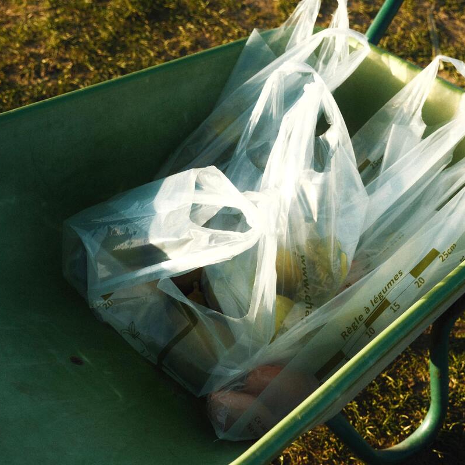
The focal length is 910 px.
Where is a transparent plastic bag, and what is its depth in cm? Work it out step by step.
Location: (296, 225)
Edges: (224, 384), (332, 97)
Apparent size = sqrt((332 - 224)^2 + (384 - 97)^2) = 307 px
Actual size: about 42.0 cm
Distance from the camera = focal length * actual size / apparent size = 910 * 42.0 / 307 = 124.5 cm
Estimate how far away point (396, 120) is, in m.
1.38
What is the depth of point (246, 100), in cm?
141.6
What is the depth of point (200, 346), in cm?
124.2
